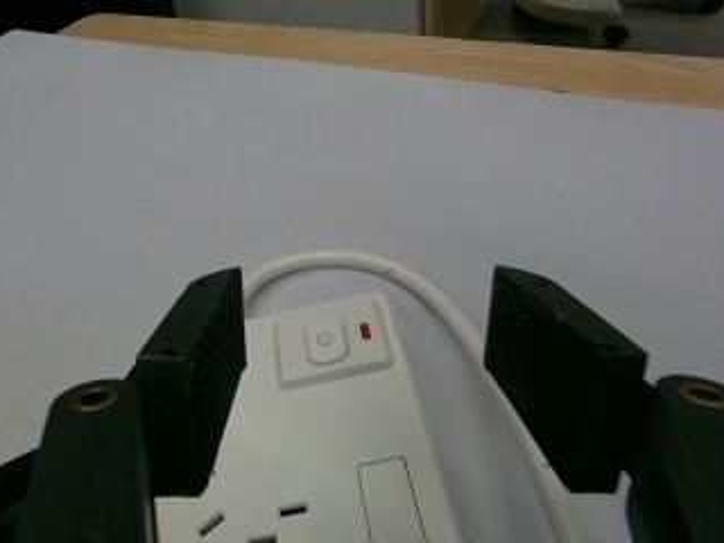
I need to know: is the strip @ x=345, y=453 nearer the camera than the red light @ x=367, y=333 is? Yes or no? Yes
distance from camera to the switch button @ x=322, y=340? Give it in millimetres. 166 millimetres
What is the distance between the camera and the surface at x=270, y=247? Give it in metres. 0.236 metres
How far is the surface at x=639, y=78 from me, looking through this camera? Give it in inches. 12.9 inches
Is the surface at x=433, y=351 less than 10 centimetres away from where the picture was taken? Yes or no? No
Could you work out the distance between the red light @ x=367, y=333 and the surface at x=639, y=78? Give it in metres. 0.279 metres
